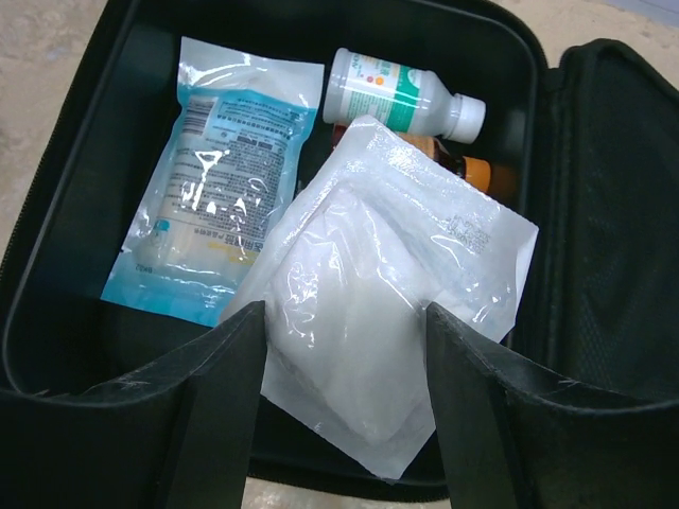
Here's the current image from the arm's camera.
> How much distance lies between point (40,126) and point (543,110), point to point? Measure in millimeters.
313 millimeters
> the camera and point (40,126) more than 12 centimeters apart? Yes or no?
Yes
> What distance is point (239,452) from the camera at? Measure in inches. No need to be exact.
4 inches
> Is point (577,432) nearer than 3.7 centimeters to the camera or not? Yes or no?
No
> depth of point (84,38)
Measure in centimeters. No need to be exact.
29 centimeters
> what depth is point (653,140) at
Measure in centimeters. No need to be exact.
24 centimeters
